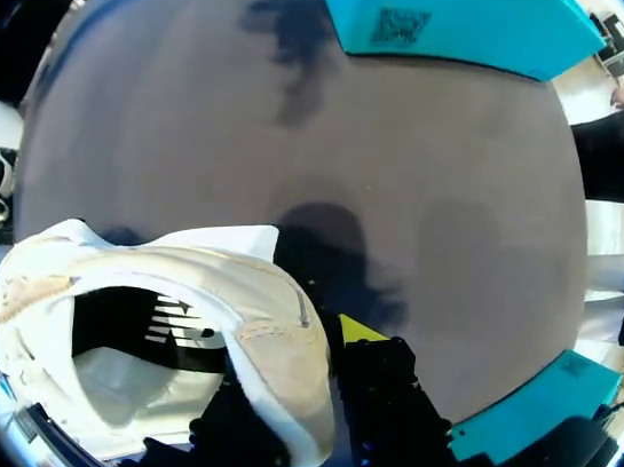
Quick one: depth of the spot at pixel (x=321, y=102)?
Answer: about 16.8 centimeters
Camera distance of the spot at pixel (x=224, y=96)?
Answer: about 16.8 centimeters
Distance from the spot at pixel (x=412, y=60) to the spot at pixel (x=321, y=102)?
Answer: about 10.3 centimeters
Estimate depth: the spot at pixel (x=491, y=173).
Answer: about 17.0 centimeters
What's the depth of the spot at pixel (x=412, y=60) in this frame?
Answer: about 16.5 centimeters
